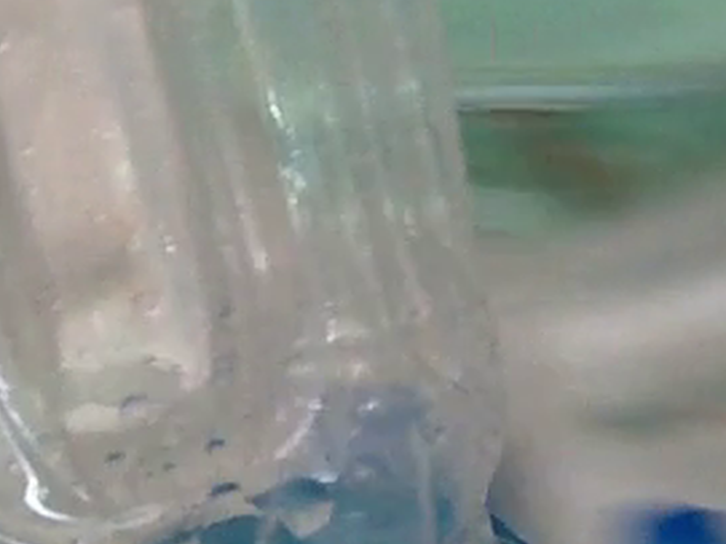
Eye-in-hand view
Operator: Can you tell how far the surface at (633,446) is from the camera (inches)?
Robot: About 13.4 in.
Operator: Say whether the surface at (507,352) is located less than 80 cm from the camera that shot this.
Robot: yes
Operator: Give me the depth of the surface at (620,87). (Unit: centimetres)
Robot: It's roughly 29.8 cm from the lens.
